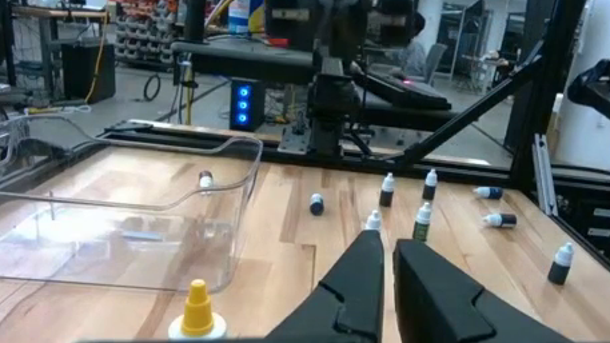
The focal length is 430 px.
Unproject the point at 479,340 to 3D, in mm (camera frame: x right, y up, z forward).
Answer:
(23, -23, 55)

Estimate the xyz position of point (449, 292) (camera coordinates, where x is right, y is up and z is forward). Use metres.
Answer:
(0.024, -0.020, 0.070)

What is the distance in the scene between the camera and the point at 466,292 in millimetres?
70

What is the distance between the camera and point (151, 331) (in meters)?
0.31

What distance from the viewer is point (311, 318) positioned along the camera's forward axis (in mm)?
63

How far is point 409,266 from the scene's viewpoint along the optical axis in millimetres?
83

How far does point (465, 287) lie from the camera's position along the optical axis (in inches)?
2.84

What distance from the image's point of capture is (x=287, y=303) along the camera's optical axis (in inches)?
13.73

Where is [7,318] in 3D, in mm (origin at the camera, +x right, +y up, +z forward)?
(-203, -101, 318)

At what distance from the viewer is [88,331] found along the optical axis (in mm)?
310

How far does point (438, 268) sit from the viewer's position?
3.16 inches

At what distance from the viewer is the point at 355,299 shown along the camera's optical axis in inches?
2.69
